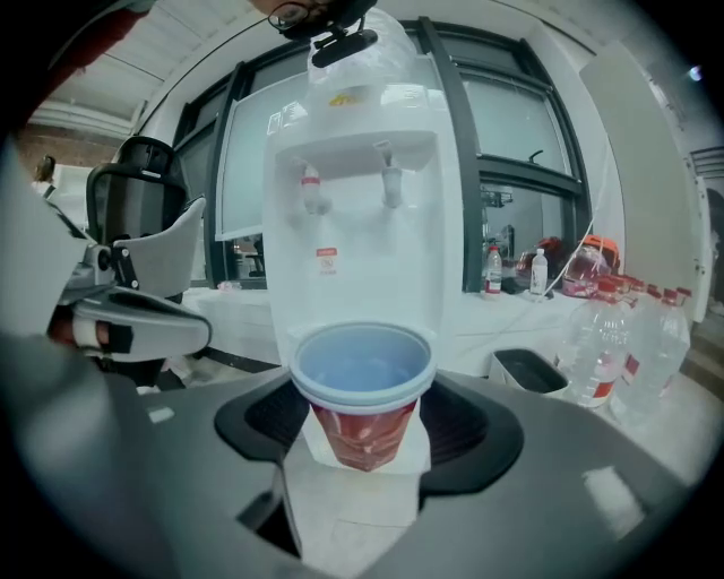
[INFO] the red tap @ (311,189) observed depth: 20.4 cm
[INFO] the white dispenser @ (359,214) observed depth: 24.9 cm
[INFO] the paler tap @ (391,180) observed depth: 18.7 cm
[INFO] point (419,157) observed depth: 20.8 cm
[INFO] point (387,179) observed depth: 18.9 cm
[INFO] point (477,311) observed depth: 56.2 cm
